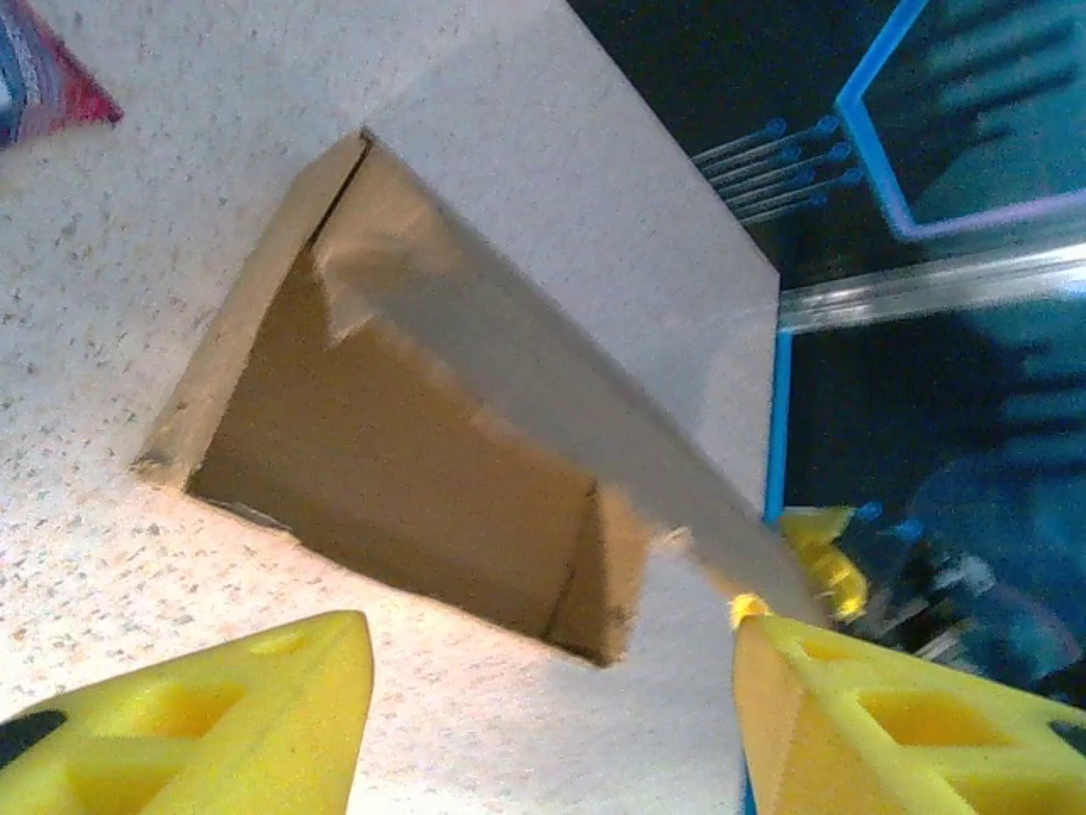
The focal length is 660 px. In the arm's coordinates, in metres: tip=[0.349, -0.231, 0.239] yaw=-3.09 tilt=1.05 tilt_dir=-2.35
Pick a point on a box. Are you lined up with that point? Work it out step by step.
Box: at (442, 425)
Where the gripper would land if it went straight down: (54, 561)
Gap right in the image ≈ 0.178 m
Gap up in the image ≈ 0.067 m
Image right, in the arm's axes = (cos(yaw), sin(yaw)) = (cos(-3.09), sin(-3.09)) = (-0.999, -0.052)
Image up, in the arm's axes = (-sin(yaw), cos(yaw)) = (0.052, -0.999)
Move = gap right × image right + gap up × image up = 0.178 × (-0.999, -0.052) + 0.067 × (0.052, -0.999) = (-0.174, -0.076) m
New position = tip + move = (0.349, -0.231) + (-0.174, -0.076) = (0.175, -0.307) m
Length of the move = √((-0.174)² + (-0.076)²) = 0.190 m
Lined up (within 0.02 m)? 0.190 ≥ 0.02, so no
